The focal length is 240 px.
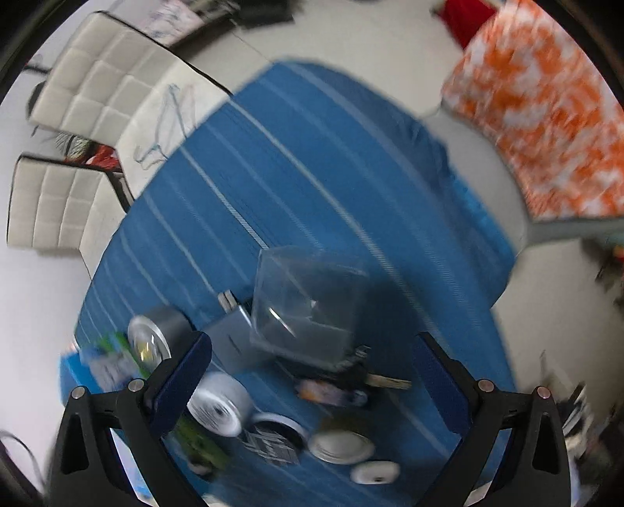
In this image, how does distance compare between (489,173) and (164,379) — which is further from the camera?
(489,173)

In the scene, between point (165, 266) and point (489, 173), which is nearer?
point (165, 266)

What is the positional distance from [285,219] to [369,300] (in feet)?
0.324

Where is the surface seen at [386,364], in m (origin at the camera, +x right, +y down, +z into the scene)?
(0.068, 0.091, 0.202)

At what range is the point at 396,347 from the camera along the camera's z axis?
199 millimetres

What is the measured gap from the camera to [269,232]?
0.674ft

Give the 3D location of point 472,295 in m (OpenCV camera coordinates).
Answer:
(0.144, 0.027, 0.182)

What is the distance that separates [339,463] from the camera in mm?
196

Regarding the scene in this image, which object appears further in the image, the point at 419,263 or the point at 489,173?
the point at 489,173

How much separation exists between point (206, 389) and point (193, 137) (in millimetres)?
260

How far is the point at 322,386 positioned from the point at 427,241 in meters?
0.157

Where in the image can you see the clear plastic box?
(308,308)

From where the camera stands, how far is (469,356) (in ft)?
0.609

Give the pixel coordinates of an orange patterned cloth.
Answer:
(546,117)

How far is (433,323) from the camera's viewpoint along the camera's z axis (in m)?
0.190

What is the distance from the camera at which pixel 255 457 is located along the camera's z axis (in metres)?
0.242

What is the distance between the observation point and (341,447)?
0.644 ft

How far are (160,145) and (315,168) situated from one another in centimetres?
61.2

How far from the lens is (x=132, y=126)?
0.538 metres
